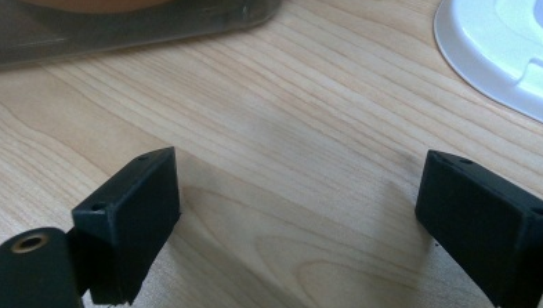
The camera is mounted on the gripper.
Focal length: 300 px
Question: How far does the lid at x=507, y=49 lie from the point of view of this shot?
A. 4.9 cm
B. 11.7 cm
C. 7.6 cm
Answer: B

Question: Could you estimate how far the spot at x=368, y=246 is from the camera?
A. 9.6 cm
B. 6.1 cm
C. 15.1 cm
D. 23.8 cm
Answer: A

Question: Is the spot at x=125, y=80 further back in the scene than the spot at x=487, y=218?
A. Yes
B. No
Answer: A

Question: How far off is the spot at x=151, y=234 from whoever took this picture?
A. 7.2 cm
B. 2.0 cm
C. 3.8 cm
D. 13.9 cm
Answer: A

